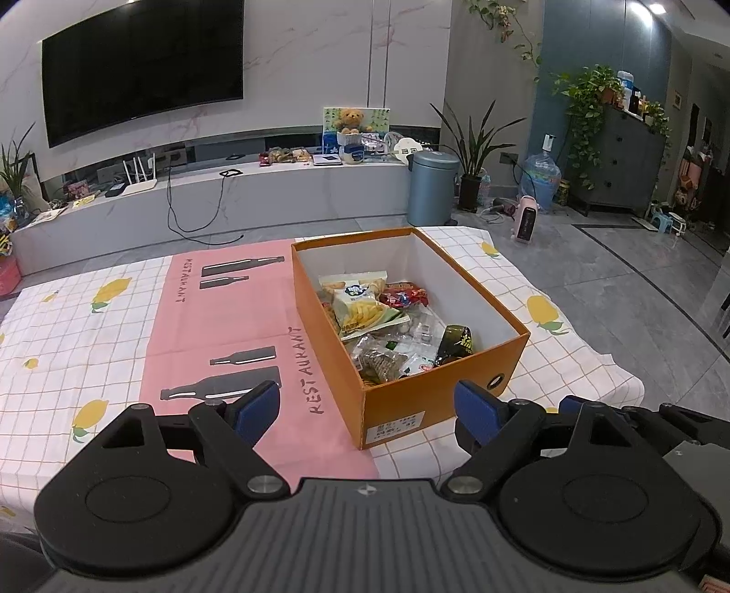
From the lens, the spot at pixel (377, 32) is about 1.38 m away.
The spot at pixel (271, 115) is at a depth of 1.54 m.
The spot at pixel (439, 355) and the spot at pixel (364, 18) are 1.80 m apart.
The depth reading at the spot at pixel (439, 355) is 0.43 m.
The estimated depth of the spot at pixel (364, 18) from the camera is 1.32 m.
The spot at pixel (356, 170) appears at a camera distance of 1.61 m.
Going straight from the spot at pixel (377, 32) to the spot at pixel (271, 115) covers 0.74 m.
